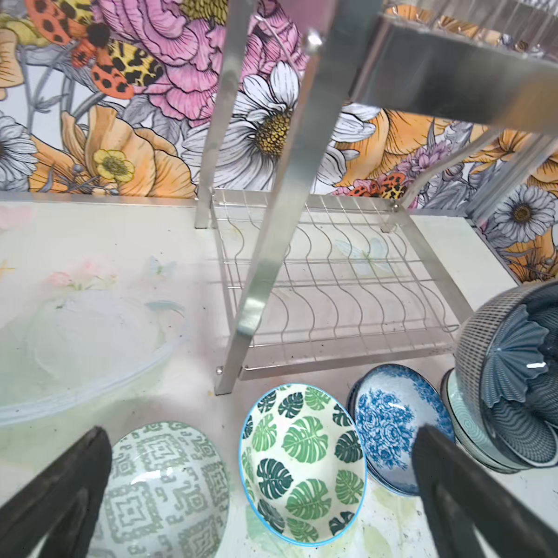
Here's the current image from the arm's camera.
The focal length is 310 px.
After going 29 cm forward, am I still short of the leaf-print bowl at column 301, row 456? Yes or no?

No

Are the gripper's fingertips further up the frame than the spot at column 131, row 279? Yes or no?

No

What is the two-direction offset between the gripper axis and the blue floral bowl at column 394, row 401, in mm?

Right by 163 mm, then down by 219 mm

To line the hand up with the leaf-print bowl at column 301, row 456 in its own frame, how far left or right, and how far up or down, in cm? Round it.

Right by 4 cm, then down by 23 cm

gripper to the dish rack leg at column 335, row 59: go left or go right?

Right

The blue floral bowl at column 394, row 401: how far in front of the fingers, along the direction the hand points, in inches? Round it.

8 in

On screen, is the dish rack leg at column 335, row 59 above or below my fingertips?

Above

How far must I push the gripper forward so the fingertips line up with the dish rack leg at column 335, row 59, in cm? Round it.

9 cm

